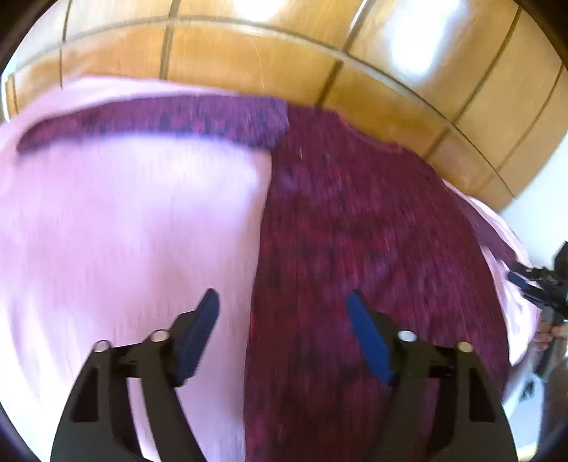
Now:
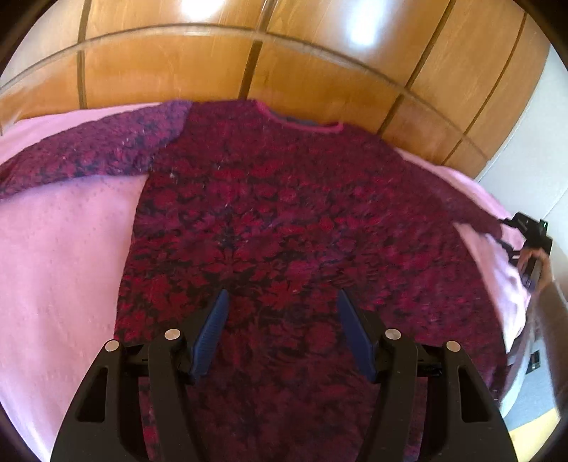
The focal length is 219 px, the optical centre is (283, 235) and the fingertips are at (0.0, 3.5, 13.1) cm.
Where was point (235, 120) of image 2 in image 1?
[327, 127]
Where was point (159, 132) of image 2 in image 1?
[272, 122]
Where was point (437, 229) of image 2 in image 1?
[467, 247]
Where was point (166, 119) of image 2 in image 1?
[273, 113]
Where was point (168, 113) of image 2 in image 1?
[272, 107]
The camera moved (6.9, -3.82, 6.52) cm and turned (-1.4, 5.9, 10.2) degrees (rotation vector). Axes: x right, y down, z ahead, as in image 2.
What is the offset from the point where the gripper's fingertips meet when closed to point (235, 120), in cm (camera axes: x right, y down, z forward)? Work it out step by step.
In image 1: (327, 127)
Lens distortion: too large to triangulate
Depth by eye: about 25.1 cm
Right of the camera: about -6.2 cm
Down from the camera: about -14.9 cm
Offset = (right, down, depth) - fingertips = (-6.2, -14.9, 25.1) - (0.0, 3.5, 13.1) = (-6.2, -18.4, 12.0) cm
Between the fingers? no
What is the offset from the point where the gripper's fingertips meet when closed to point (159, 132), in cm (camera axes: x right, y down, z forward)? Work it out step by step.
In image 1: (272, 122)
Lens distortion: too large to triangulate
Depth by eye: about 18.8 cm
Right of the camera: about -13.3 cm
Down from the camera: about -11.0 cm
Offset = (right, down, depth) - fingertips = (-13.3, -11.0, 18.8) - (0.0, 3.5, 13.1) = (-13.3, -14.5, 5.7) cm
Between the fingers? no
